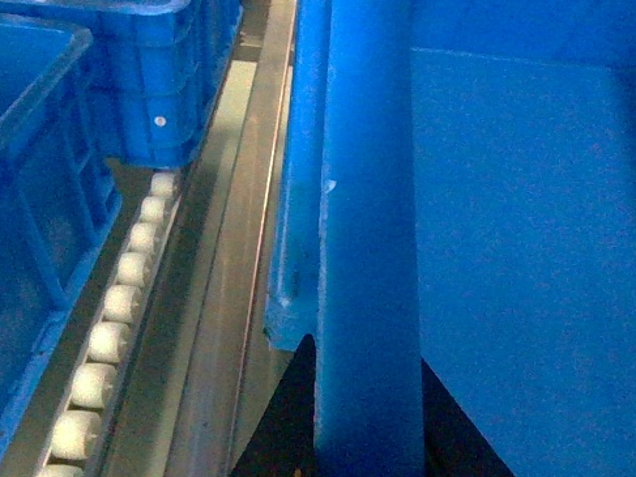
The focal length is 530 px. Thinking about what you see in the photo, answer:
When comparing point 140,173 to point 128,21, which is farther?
point 140,173

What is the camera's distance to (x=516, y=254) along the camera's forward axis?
0.252 m

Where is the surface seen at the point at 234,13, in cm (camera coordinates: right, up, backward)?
(-12.0, 32.2, -74.4)

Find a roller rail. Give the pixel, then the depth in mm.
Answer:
[109,314], 418 mm

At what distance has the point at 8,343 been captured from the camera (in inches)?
13.00

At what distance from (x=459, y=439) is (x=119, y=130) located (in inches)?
19.28

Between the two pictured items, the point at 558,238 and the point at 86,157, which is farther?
the point at 86,157

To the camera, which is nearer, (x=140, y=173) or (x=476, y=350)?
(x=476, y=350)

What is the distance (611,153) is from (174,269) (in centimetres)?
38.5

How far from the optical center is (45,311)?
0.377 m

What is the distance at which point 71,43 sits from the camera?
36.2cm

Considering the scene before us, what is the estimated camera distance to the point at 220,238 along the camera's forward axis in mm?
479

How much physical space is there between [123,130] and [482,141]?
35.3 centimetres

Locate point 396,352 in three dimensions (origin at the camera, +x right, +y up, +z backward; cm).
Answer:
(1.1, -1.5, -7.2)

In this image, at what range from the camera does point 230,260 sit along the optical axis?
449 millimetres

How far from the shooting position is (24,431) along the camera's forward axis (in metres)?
0.368

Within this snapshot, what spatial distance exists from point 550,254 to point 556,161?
0.179 feet

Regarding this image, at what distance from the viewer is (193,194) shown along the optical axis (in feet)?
1.995
